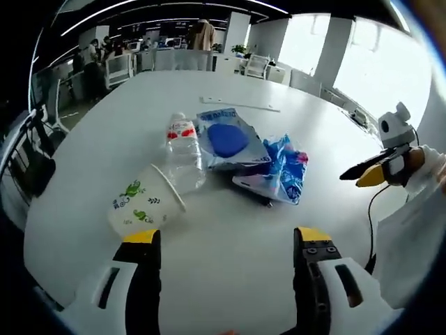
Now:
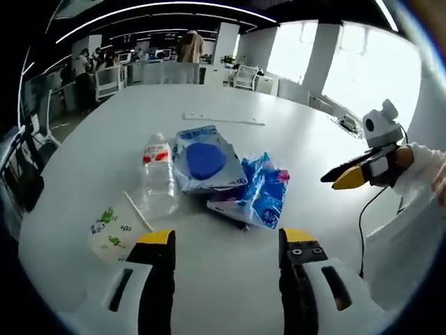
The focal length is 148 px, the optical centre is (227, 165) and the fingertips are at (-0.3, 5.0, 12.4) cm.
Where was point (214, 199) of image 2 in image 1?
[240, 174]
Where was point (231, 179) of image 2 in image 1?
[255, 157]
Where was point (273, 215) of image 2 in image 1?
[295, 192]
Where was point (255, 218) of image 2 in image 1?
[281, 193]
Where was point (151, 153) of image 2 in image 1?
[176, 130]
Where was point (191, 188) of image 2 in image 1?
[217, 163]
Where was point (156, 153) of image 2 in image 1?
[182, 130]
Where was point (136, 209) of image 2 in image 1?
[167, 179]
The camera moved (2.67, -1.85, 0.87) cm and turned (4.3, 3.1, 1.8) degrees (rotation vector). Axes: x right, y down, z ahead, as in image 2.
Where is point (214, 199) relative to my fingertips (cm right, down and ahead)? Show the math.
Same point in image 1: (240, 174)
Lens distortion: small
With the camera's turn undone = (240, 174) rotated by (-4.3, -3.1, -1.8) degrees = (232, 185)
Shift in x = 232 - 214 = 18 px
Pixels from centre = 232 - 227 = 5 px
Depth = (focal length · move right - pixels from centre · move ahead) / shift = (148 · 2.67 - 5 · 0.87) / 18 = (395.16 - 4.35) / 18 = 390.81 / 18 = 21.7 cm
Right of the camera = (x - centre x) · depth / focal length = (214 - 227) · 21.7 / 148 = -1.9 cm
Down from the camera = (y - centre y) · depth / focal length = (199 - 165) · 21.7 / 148 = 5.0 cm
From the fingertips = (right, down, depth) - fingertips = (-1.9, 5.0, 21.7) - (-0.3, 5.0, 12.4) = (-1.6, 0.0, 9.3) cm
Between the fingers? no
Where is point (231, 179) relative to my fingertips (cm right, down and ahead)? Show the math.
Same point in image 1: (255, 157)
Lens distortion: small
With the camera's turn undone = (255, 157) rotated by (-4.3, -3.1, -1.8) degrees = (247, 167)
Shift in x = 247 - 231 = 16 px
Pixels from centre = 247 - 227 = 20 px
Depth = (focal length · move right - pixels from centre · move ahead) / shift = (148 · 2.67 - 20 · 0.87) / 16 = (395.16 - 17.4) / 16 = 377.76 / 16 = 23.6 cm
Right of the camera = (x - centre x) · depth / focal length = (231 - 227) · 23.6 / 148 = 0.6 cm
Down from the camera = (y - centre y) · depth / focal length = (179 - 165) · 23.6 / 148 = 2.2 cm
From the fingertips = (right, down, depth) - fingertips = (0.6, 2.2, 23.6) - (-0.3, 5.0, 12.4) = (0.9, -2.8, 11.2) cm
Between the fingers? no
